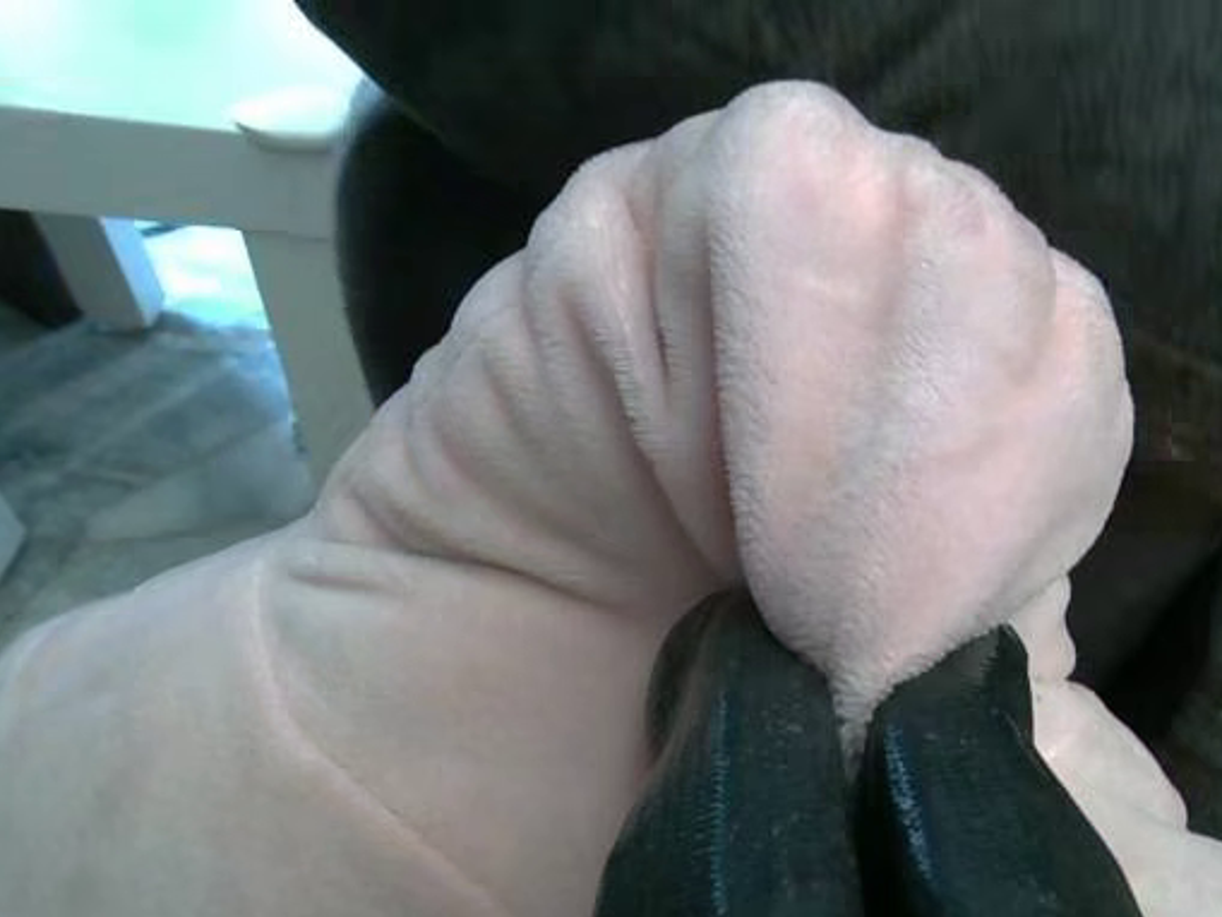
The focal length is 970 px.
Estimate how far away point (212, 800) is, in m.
0.116
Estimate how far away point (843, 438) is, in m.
0.077
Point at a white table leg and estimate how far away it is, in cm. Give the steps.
Position in the image: (102, 253)
Edges: (68, 282), (144, 244)
Span in the image = sqrt((144 - 68)^2 + (282 - 244)^2) = 85 px
Actual span: about 7.1 cm
Distance from the camera = focal length * actual span / span in the image = 970 * 7.1 / 85 = 81.0 cm
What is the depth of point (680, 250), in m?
0.087
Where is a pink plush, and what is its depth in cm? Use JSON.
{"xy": [308, 786], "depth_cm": 11.2}
